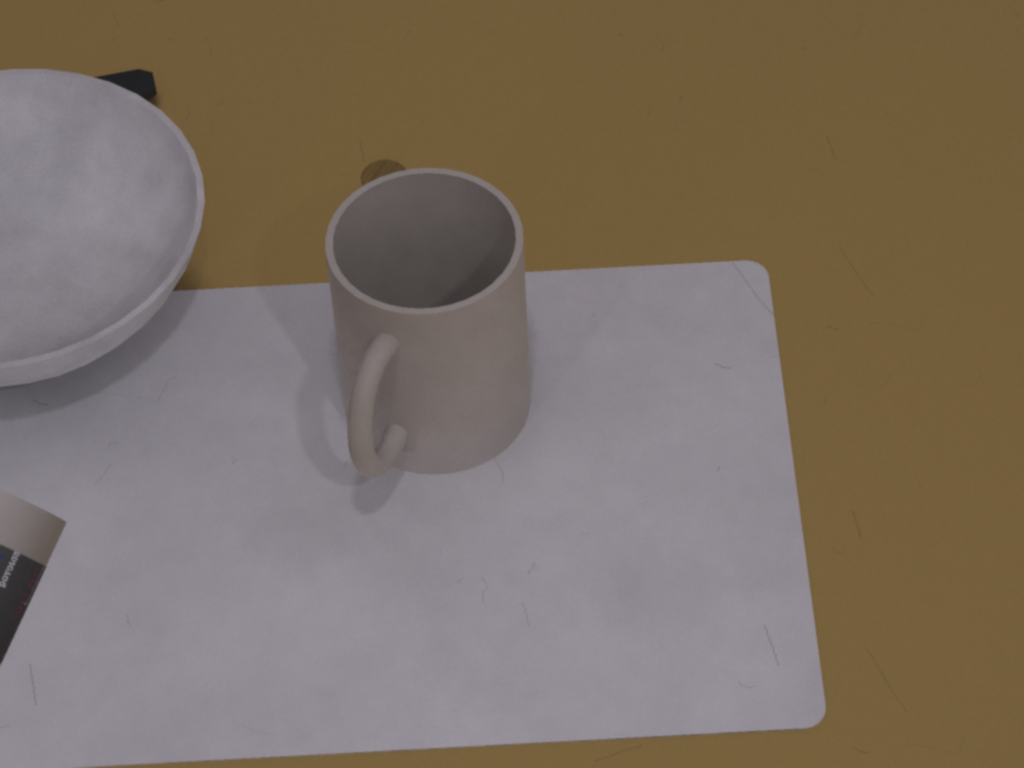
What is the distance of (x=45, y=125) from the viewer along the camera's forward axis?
1300 millimetres

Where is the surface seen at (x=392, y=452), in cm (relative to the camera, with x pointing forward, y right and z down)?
(117.6, -4.9, 2.8)

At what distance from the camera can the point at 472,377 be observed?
3.810 ft

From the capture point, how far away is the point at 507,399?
1.189m

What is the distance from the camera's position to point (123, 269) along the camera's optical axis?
4.186ft

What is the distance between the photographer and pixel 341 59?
1366mm

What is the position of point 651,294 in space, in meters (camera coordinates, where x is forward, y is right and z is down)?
(1.264, 0.061, -0.039)

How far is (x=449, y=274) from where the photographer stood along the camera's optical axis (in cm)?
122.1

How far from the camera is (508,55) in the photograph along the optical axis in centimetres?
136.4

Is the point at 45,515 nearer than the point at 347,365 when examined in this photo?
Yes

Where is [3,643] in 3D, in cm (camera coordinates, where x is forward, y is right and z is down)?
(87.6, -15.5, 7.9)

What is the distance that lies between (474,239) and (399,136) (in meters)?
0.150

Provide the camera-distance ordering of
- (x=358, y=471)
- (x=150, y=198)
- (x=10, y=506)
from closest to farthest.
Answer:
(x=10, y=506)
(x=358, y=471)
(x=150, y=198)

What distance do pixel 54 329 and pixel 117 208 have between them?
0.225ft

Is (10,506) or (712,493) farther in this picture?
(712,493)

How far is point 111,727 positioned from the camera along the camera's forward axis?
3.703 ft

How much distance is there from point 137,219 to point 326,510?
0.179m

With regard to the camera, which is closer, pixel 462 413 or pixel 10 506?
pixel 10 506

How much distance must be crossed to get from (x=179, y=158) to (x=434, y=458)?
0.185m

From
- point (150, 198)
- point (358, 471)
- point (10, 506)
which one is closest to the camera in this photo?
point (10, 506)

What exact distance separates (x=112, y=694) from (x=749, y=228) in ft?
1.181

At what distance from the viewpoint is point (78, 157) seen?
1.300 metres

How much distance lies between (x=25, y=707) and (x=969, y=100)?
1.707 feet
